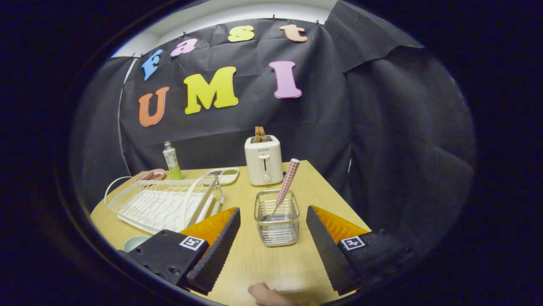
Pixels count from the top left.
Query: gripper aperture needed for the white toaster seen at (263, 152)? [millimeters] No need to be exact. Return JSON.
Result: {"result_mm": 117}
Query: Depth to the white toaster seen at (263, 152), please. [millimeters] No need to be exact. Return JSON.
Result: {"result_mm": 433}
